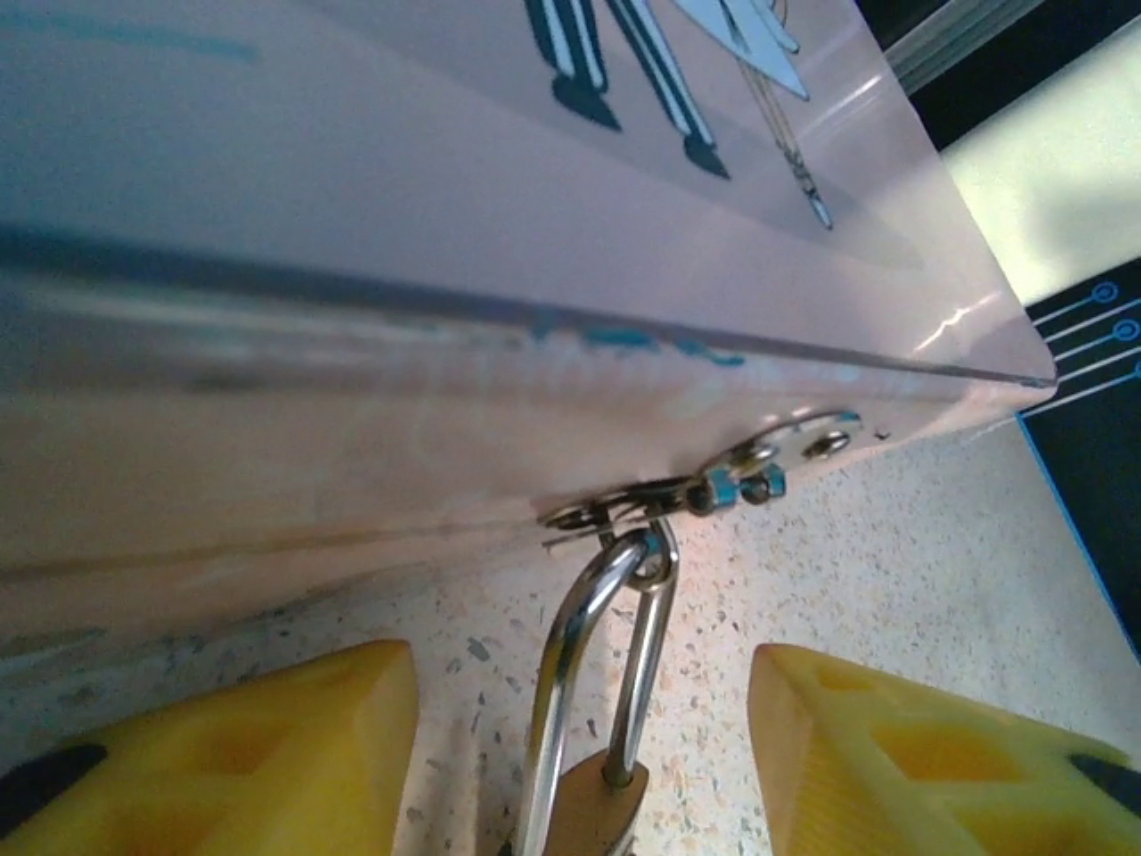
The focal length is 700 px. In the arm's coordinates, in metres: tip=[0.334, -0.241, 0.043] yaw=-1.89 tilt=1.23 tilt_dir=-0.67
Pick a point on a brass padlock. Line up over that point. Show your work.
Brass padlock: pixel (580, 812)
Spot straight below the gripper: (442, 719)
Offset right in the picture ≈ 0.027 m
Offset up in the picture ≈ -0.012 m
Picture right, in the arm's axes = (cos(yaw), sin(yaw)) = (cos(-1.89), sin(-1.89)) = (-0.314, -0.949)
Picture up, in the arm's axes = (-sin(yaw), cos(yaw)) = (0.949, -0.314)
Move = offset right × picture right + offset up × picture up = 0.027 × (-0.314, -0.949) + (-0.012) × (0.949, -0.314) = (-0.020, -0.022) m
Goal = tip + move = (0.334, -0.241) + (-0.020, -0.022) = (0.314, -0.263) m
Distance to move = √((-0.020)² + (-0.022)²) = 0.030 m
Already lined up (within 0.02 m)? 0.030 ≥ 0.02, so no
